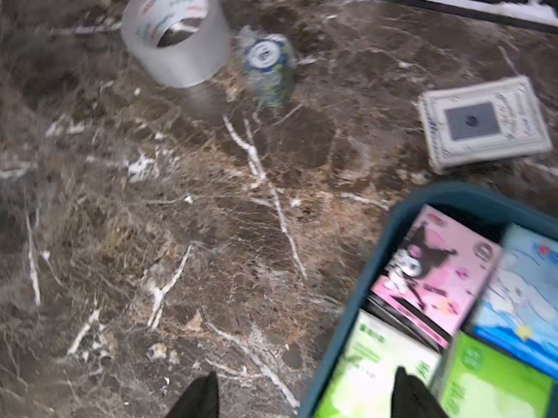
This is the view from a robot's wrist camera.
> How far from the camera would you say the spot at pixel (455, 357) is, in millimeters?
211 mm
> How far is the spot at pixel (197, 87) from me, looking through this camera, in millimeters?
374 mm
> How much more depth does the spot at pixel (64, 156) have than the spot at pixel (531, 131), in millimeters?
105 mm
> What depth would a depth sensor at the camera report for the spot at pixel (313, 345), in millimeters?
288 mm
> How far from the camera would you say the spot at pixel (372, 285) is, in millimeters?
241 mm
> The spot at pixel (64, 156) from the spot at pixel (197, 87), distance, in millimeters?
151 mm
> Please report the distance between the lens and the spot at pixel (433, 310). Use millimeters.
219 mm
